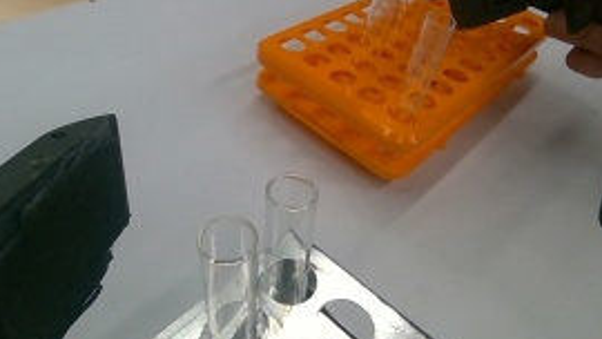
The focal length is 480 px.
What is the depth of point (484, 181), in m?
0.318
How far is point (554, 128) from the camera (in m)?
0.377
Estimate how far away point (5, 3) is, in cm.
42.2
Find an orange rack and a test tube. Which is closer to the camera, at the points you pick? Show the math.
Orange rack: pixel (337, 88), depth ≈ 29.1 cm
Test tube: pixel (228, 233), depth ≈ 12.5 cm
Comparison: 12.5 < 29.1
Closer: test tube
